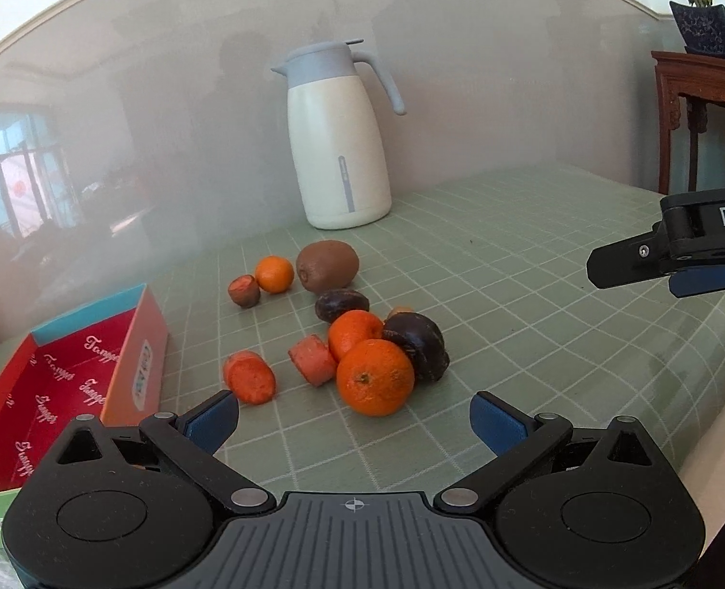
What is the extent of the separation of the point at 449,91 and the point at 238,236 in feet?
1.525

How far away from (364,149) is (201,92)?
0.278 metres

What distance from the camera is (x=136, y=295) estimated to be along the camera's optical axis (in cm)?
30.1

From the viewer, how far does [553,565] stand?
0.122 ft

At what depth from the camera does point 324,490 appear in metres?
0.159

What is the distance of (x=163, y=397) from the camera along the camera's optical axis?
0.792 feet

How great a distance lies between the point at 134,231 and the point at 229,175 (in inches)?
7.27

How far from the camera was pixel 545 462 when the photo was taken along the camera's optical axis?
7.3 centimetres

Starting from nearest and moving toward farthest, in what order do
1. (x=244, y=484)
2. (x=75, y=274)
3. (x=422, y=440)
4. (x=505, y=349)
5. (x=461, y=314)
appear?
(x=244, y=484), (x=422, y=440), (x=505, y=349), (x=461, y=314), (x=75, y=274)

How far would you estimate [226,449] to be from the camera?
19.1cm

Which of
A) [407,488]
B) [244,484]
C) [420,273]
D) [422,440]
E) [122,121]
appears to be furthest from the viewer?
[122,121]

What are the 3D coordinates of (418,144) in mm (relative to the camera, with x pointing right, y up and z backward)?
(101, 271, -600)

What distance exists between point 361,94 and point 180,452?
0.483 m

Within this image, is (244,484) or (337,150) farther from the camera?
(337,150)

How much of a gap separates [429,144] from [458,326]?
0.460 metres

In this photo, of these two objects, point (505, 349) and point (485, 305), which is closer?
point (505, 349)

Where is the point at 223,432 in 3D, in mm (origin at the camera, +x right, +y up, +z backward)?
(-48, -47, -110)

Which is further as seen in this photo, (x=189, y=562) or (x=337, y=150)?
(x=337, y=150)

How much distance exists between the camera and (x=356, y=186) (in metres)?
0.465

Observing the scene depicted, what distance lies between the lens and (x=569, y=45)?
60.5 centimetres

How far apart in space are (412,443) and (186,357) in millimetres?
213

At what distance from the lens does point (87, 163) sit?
0.422 m

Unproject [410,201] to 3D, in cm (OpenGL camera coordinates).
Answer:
(7.7, 15.0, -56.0)
